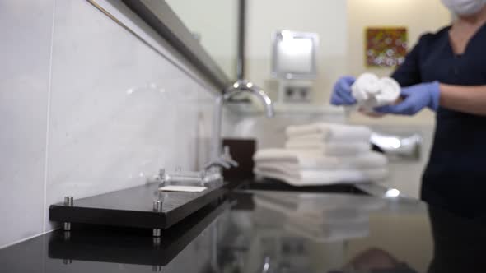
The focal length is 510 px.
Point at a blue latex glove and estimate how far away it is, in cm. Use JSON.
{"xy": [415, 99], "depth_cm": 133.7}
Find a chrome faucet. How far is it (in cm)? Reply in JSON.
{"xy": [218, 117], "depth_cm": 150.9}
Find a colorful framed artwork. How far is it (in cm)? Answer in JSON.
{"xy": [385, 46], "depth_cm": 222.0}
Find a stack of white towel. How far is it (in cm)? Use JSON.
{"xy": [323, 156], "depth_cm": 155.1}
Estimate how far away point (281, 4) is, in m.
2.062
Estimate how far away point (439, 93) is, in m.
1.343
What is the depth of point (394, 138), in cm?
212.5
